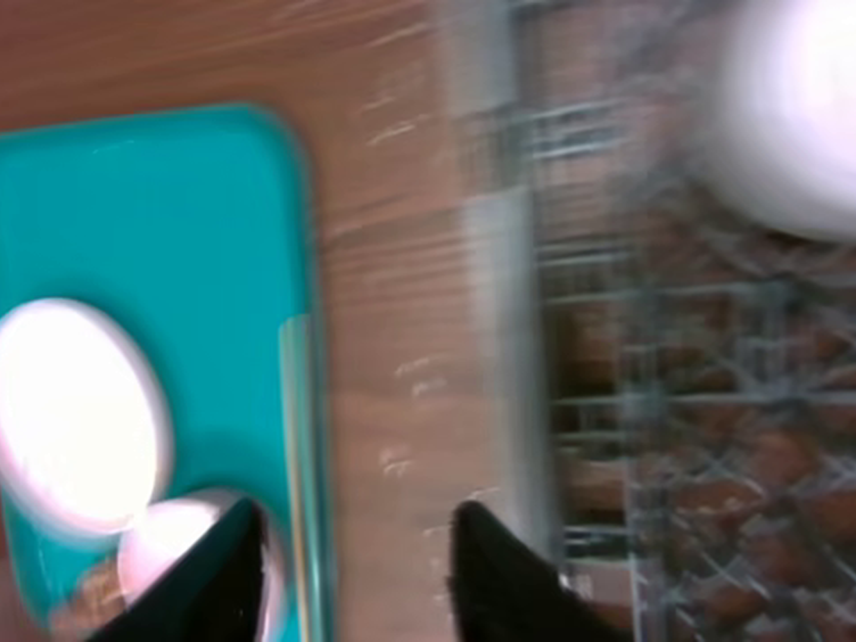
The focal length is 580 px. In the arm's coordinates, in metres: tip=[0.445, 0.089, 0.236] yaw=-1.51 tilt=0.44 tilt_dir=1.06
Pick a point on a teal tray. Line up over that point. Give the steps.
Teal tray: pixel (134, 214)
Where the gripper would land: (523, 304)
Error right in the image ≈ -0.264 m
Error up in the image ≈ 0.044 m
Image right, in the arm's axes = (cos(yaw), sin(yaw)) = (cos(-1.51), sin(-1.51)) = (0.061, -0.998)
Image up, in the arm's axes = (-sin(yaw), cos(yaw)) = (0.998, 0.061)
Move = error right × image right + error up × image up = -0.264 × (0.061, -0.998) + 0.044 × (0.998, 0.061) = (0.028, 0.266) m
New position = tip + move = (0.445, 0.089) + (0.028, 0.266) = (0.473, 0.355) m
Length of the move = √(0.028² + 0.266²) = 0.267 m
Lined up before moving (within 0.02 m)? 0.267 ≥ 0.02, so no
